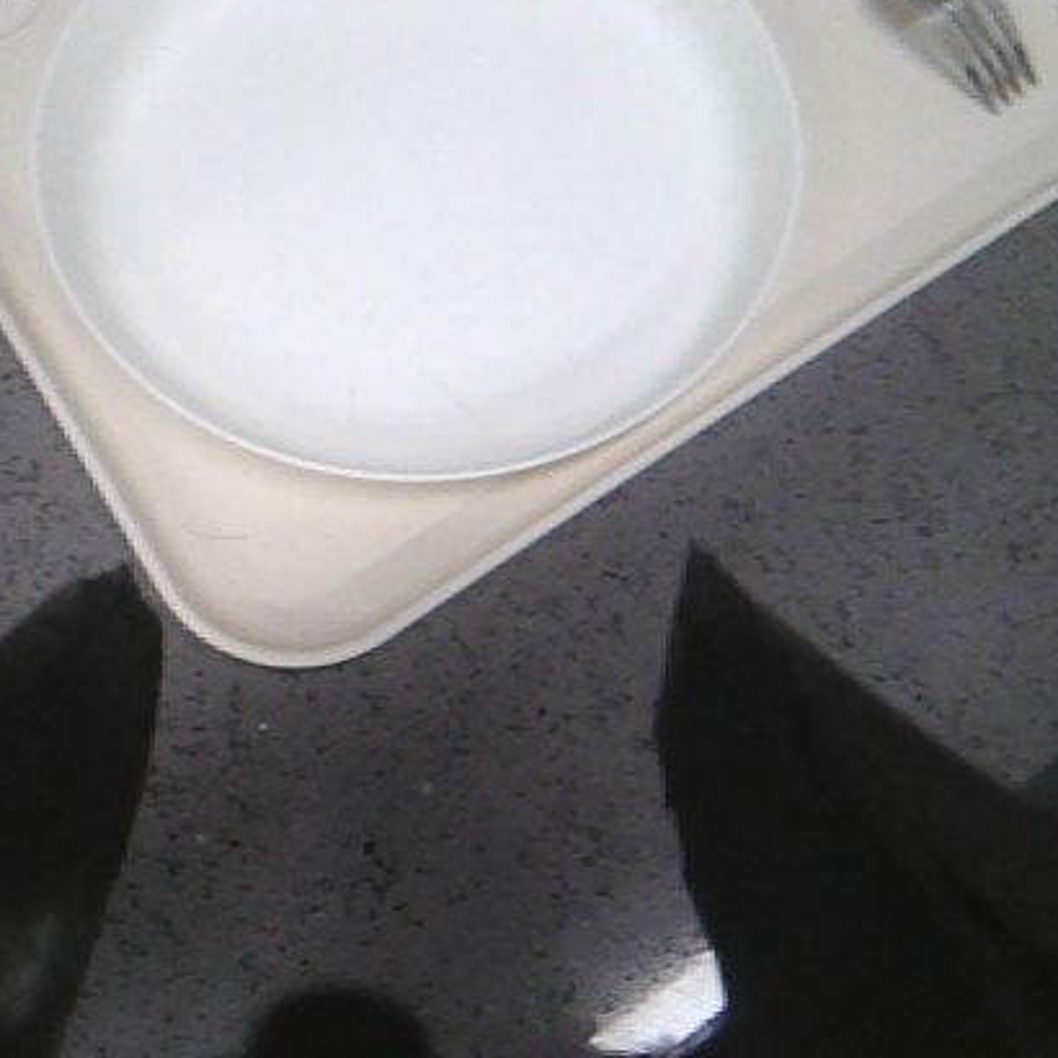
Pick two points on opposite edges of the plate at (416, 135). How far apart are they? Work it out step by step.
Real size ≈ 18.5 cm
Edges: (34, 161), (798, 161)
Apparent size = 798 - 34 = 764 px
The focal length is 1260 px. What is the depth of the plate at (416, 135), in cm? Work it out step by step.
Depth = focal length × real size / apparent size = 1260 × 18.5 / 764 = 30.5 cm
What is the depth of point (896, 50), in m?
0.34
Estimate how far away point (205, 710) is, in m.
0.27
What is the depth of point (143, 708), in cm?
11.8
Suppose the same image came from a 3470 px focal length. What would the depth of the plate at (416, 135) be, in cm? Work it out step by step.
Depth = focal length × real size / apparent size = 3470 × 18.5 / 764 = 84.0 cm
